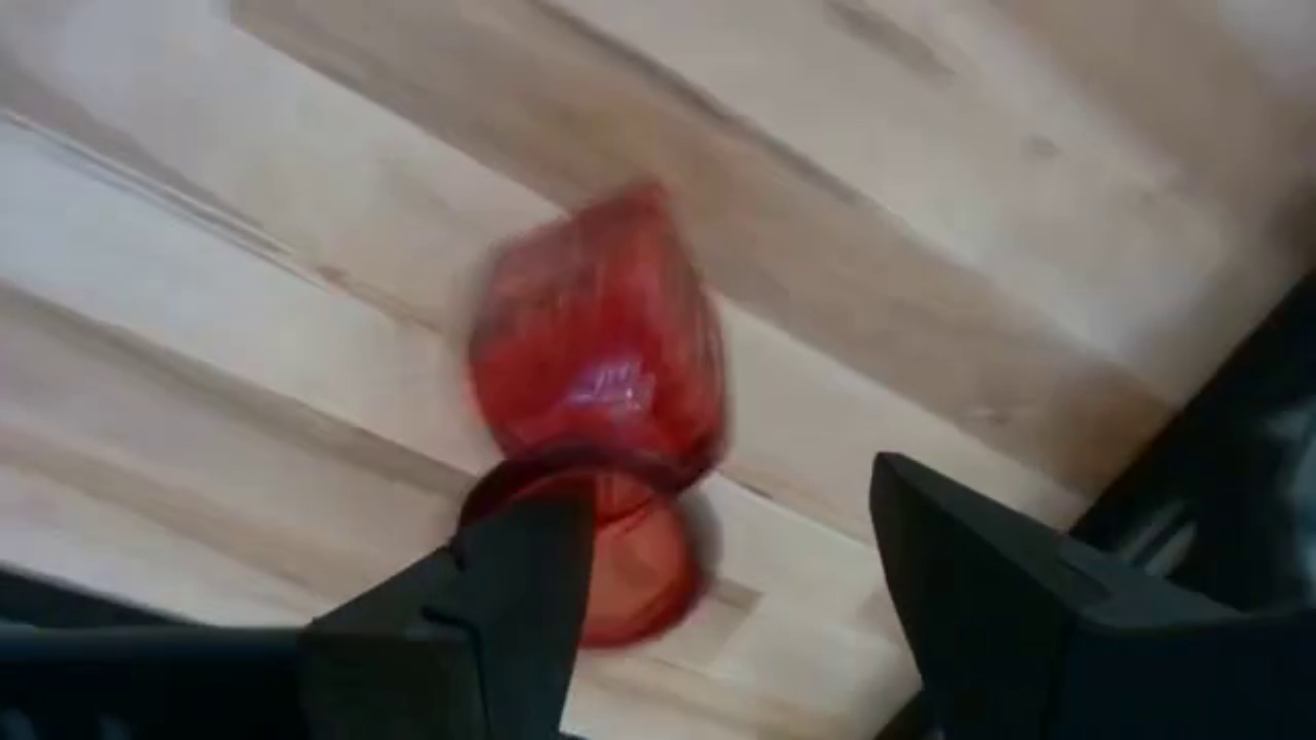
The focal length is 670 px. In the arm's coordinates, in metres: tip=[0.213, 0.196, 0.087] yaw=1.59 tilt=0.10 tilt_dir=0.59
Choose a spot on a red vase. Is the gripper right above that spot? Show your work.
Red vase: at (599, 391)
Spot straight below the gripper: (691, 289)
Gap right in the image ~ -0.023 m
Gap up in the image ~ 0.007 m, ignoring height (the point only appears below the landing spot because of the viewpoint)
Image right, in the arm's axes = (cos(yaw), sin(yaw)) = (cos(1.59), sin(1.59)) = (-0.019, 1.000)
Image up, in the arm's axes = (-sin(yaw), cos(yaw)) = (-1.000, -0.019)
Move = gap right * image right + gap up * image up = -0.023 * (-0.019, 1.000) + 0.007 * (-1.000, -0.019) = (-0.007, -0.023) m
New position = tip + move = (0.213, 0.196) + (-0.007, -0.023) = (0.206, 0.173) m
Distance to move = sqrt((-0.007)**2 + (-0.023)**2) = 0.024 m
Lined up (within 0.02 m)? 0.024 >= 0.02, so no
